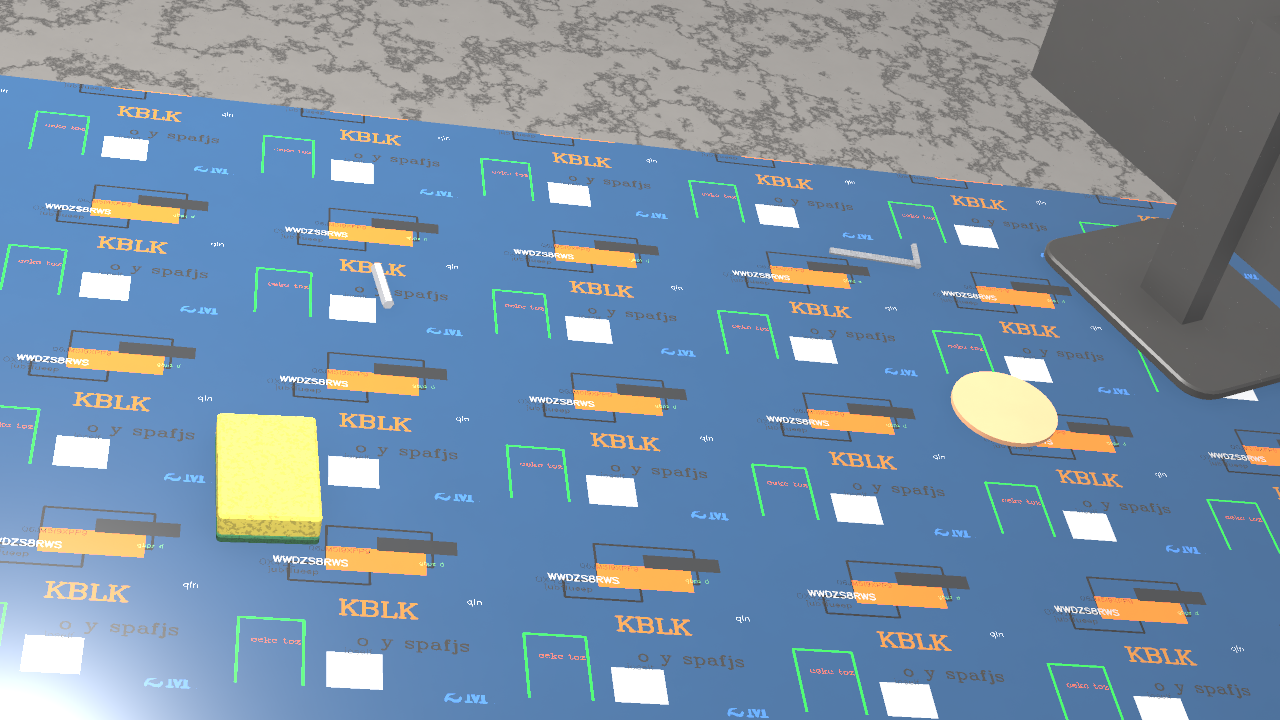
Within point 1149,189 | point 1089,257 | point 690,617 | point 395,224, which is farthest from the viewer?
point 1149,189

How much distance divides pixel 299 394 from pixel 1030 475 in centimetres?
55.7

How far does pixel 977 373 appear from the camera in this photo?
167.5 cm

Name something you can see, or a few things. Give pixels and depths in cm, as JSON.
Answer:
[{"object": "sponge", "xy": [267, 479], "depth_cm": 138.7}]

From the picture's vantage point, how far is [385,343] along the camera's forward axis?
156.1cm

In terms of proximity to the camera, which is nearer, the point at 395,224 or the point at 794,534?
the point at 794,534

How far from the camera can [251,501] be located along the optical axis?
1.368m

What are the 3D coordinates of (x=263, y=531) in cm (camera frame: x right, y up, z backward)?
(-24.8, -11.3, -136.7)

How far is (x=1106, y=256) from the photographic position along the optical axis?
1840mm

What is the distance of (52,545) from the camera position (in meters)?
1.336

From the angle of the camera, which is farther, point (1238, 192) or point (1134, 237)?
point (1134, 237)

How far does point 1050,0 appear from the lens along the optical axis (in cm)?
420.7

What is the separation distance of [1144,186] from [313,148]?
2.292 metres

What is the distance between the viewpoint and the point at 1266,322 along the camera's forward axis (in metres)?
1.809

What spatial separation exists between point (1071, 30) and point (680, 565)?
0.708m

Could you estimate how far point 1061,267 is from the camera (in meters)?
1.814

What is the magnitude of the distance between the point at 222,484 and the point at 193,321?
203 millimetres

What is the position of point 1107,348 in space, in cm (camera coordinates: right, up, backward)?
(39.3, 1.0, -174.7)
